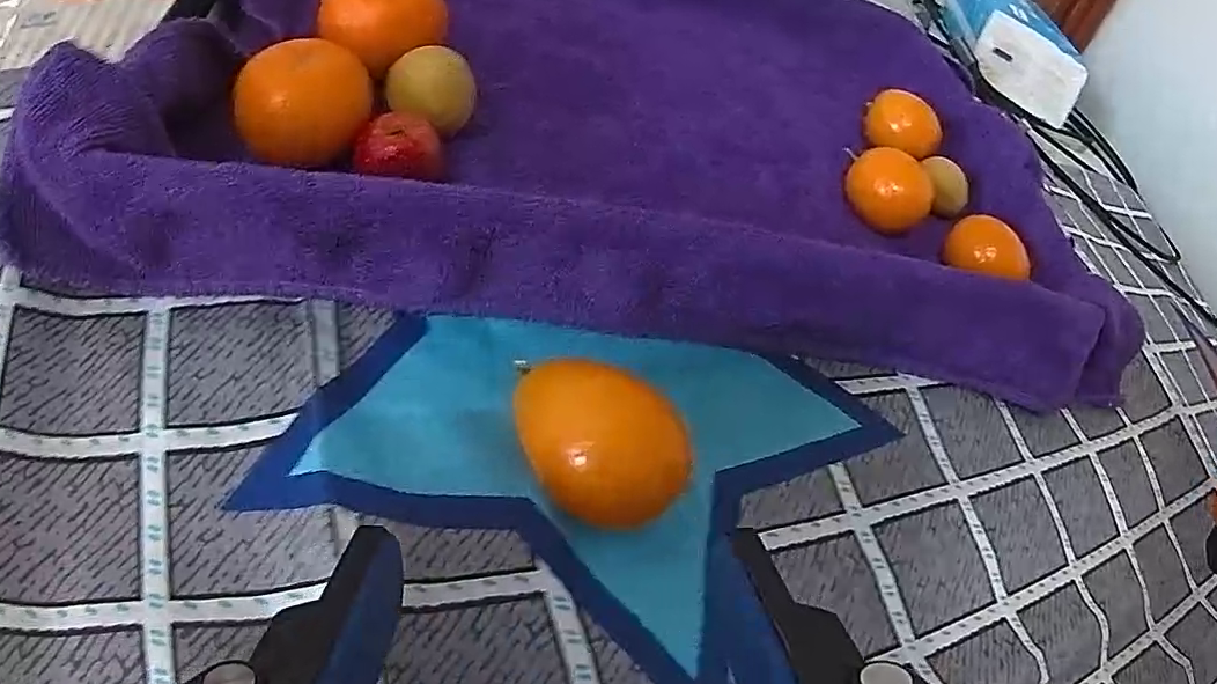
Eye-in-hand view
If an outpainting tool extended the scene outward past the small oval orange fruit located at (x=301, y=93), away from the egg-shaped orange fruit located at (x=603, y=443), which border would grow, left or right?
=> left
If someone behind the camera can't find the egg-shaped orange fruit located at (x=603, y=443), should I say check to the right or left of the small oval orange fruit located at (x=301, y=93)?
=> right
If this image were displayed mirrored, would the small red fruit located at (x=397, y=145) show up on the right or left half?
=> right
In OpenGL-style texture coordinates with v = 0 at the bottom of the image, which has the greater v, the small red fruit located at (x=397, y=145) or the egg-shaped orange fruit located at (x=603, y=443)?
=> the small red fruit
